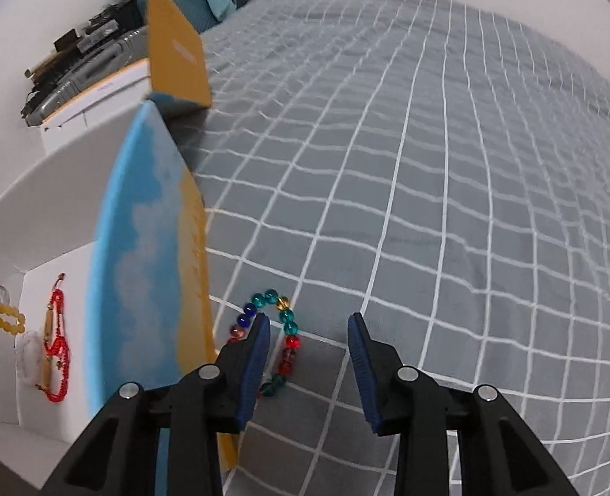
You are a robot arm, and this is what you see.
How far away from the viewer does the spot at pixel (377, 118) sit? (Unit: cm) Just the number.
28.5
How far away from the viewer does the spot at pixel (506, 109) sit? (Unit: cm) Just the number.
31.4
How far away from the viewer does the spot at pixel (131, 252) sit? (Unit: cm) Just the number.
10.7
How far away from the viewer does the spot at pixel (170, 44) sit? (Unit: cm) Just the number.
17.6
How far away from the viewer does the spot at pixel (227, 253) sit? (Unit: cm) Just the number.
21.6
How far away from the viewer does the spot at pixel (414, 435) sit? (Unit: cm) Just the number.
5.1
